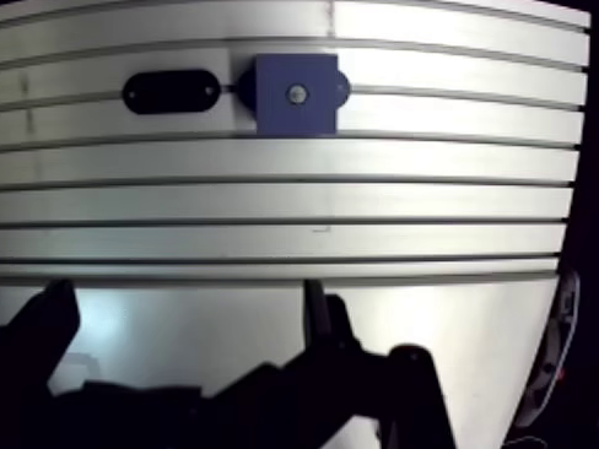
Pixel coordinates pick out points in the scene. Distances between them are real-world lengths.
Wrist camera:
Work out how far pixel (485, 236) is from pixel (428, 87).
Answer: About 0.200 m
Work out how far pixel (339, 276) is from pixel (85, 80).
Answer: About 0.374 m
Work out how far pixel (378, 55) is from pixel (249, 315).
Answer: About 0.339 m
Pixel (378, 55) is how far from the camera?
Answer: About 0.473 m
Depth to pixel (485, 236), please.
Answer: About 0.558 m
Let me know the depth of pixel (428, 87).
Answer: About 0.488 m
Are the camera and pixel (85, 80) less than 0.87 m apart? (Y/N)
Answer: Y
